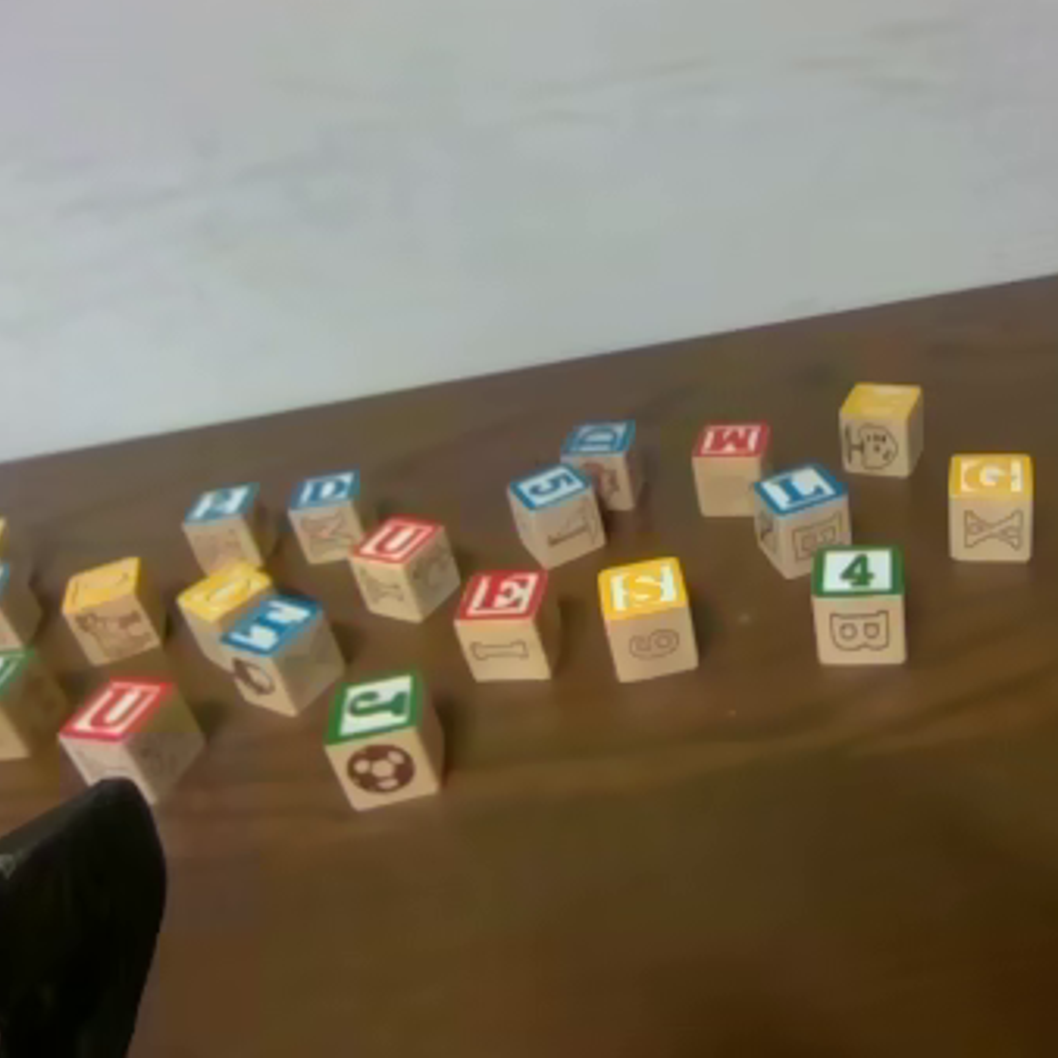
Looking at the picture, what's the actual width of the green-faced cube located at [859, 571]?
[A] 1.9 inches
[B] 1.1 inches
B

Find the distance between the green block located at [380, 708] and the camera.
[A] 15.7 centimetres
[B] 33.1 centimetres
B

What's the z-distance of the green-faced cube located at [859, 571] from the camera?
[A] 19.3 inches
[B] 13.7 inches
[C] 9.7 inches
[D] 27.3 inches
B

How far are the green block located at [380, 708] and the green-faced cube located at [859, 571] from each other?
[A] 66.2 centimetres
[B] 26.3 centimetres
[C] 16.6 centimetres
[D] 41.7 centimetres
C

